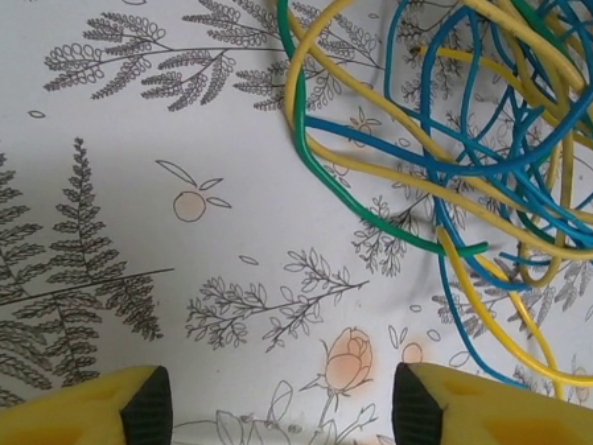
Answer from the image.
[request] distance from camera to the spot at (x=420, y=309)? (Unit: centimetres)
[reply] Roughly 17.1 cm.
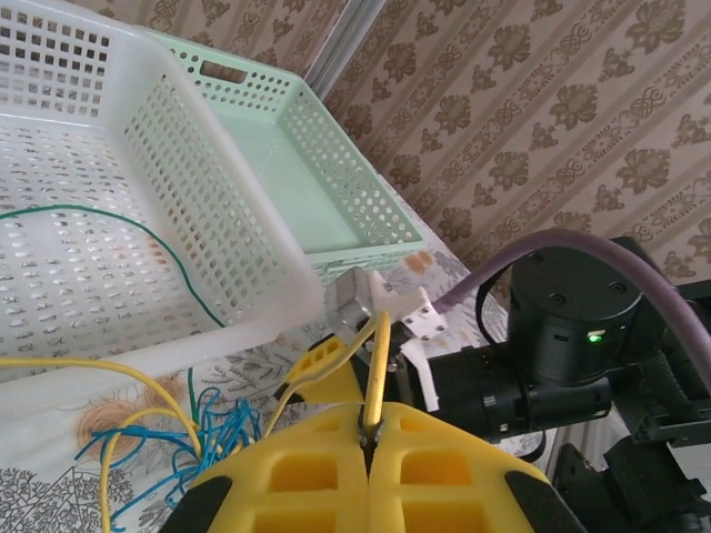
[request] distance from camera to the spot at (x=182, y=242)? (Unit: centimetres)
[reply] Roughly 39.4 cm.
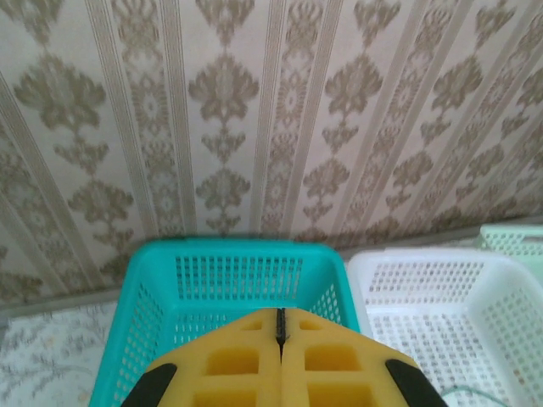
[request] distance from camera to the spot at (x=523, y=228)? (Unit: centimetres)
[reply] Roughly 54.4 cm.
